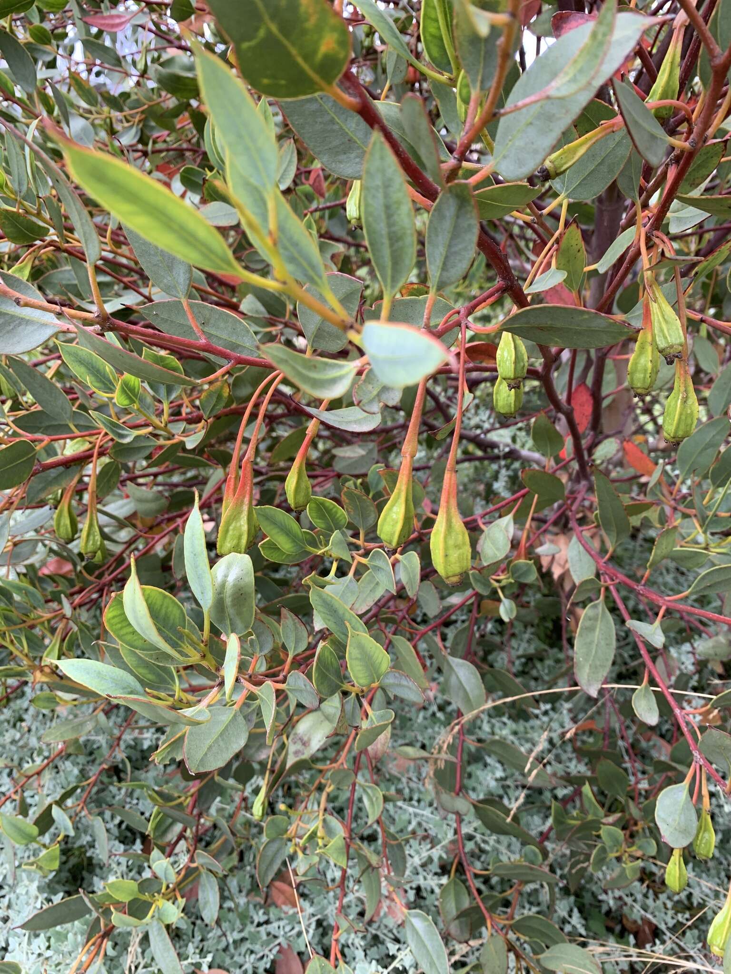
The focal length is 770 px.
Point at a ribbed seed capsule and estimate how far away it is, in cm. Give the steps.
Location: (450, 536)
Opposite edges: (448, 471), (451, 584)
Apparent size = sqrt((451 - 448)**2 + (584 - 471)**2) = 113 px
Physical size ~ 4.4 cm
Distance = focal length * physical size / apparent size = 770 * 4.4 / 113 = 30.0 cm
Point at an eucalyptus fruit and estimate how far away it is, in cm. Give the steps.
Location: (680, 406)
Opposite edges: (676, 442), (685, 361)
Apparent size = sqrt((685 - 676)**2 + (442 - 361)**2) = 81 px
Physical size ~ 3.6 cm
Distance = focal length * physical size / apparent size = 770 * 3.6 / 81 = 34.2 cm
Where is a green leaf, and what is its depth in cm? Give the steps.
Location: (149, 209)
Opposite edges: (64, 147), (241, 276)
Apparent size = sqrt((241 - 64)**2 + (276 - 147)**2) = 219 px
Physical size ~ 5.3 cm
Distance = focal length * physical size / apparent size = 770 * 5.3 / 219 = 18.6 cm
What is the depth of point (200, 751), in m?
0.301
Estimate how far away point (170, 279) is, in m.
0.341
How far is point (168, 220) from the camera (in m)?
0.187
